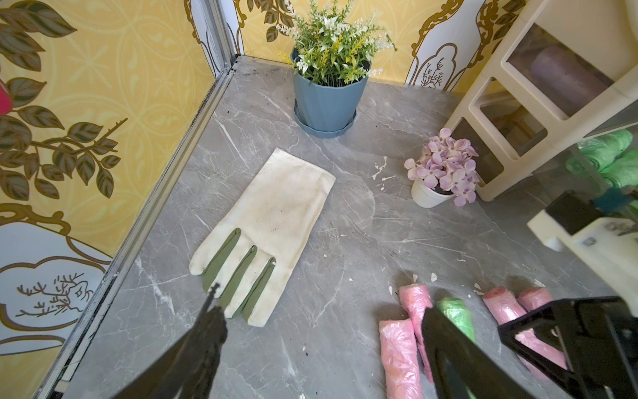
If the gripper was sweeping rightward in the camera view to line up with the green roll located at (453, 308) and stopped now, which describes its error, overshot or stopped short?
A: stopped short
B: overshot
A
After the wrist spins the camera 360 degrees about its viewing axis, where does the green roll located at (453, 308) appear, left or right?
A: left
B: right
B
